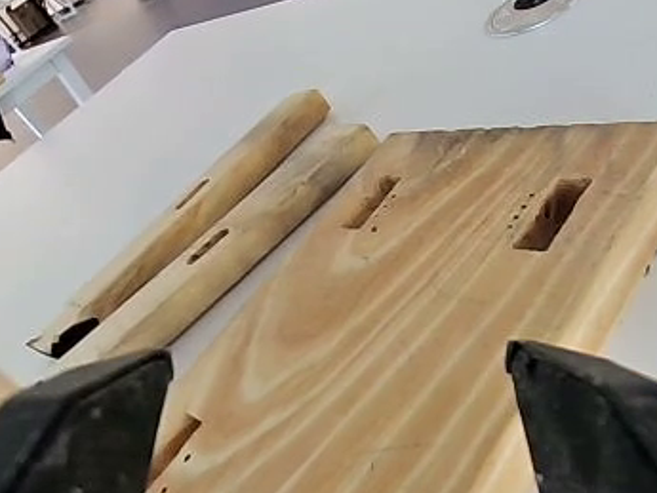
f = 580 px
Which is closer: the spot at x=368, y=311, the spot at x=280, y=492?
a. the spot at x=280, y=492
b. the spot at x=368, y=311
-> a. the spot at x=280, y=492
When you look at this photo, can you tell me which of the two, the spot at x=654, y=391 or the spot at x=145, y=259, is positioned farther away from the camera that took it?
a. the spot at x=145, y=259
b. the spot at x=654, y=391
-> a. the spot at x=145, y=259
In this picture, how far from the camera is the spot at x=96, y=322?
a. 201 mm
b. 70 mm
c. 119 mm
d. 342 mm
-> d. 342 mm
